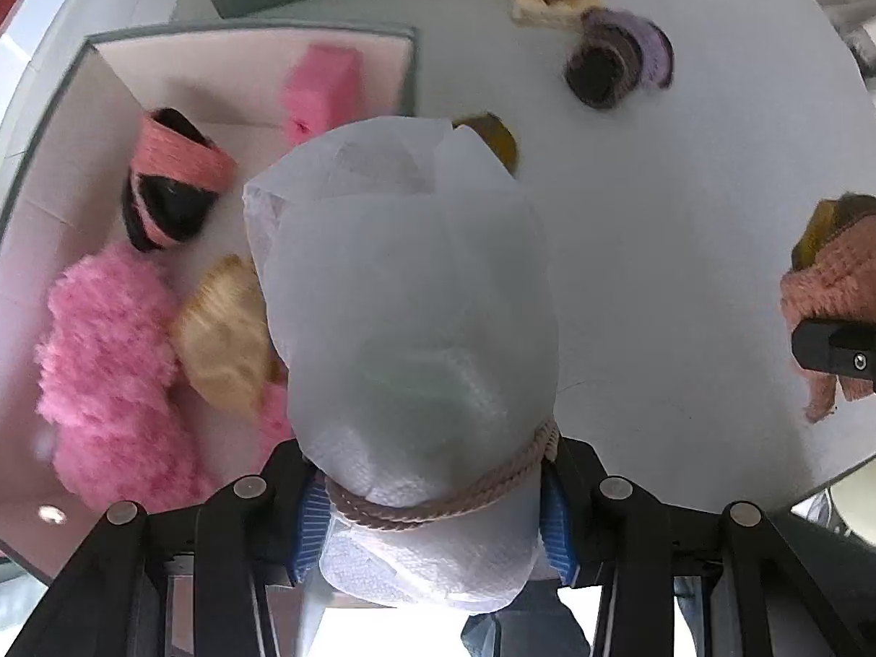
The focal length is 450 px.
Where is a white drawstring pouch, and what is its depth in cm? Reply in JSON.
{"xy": [408, 315], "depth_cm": 8.1}
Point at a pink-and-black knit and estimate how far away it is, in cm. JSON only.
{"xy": [169, 185], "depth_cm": 22.4}
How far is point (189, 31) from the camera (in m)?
0.184
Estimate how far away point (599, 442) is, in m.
0.240
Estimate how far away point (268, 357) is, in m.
0.204
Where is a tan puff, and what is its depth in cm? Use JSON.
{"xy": [224, 337], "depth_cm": 20.3}
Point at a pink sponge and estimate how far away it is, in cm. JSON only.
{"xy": [322, 86], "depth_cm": 18.3}
